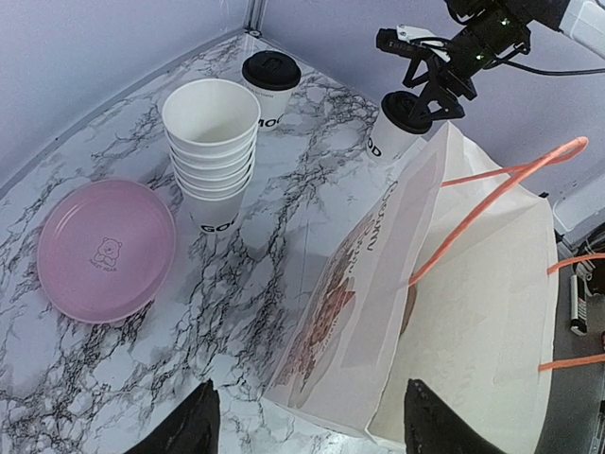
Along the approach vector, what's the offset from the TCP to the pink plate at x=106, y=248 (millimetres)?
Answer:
258 mm
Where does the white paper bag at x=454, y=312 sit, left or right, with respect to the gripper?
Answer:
right
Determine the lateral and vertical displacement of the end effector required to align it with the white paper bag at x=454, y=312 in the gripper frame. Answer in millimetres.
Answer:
right by 135 mm and down by 94 mm
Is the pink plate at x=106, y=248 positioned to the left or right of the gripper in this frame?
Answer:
left
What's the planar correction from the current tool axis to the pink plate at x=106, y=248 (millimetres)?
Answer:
left by 267 mm and down by 81 mm
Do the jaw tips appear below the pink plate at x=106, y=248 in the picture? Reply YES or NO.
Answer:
YES
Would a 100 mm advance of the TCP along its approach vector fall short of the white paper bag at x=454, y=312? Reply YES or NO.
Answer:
YES
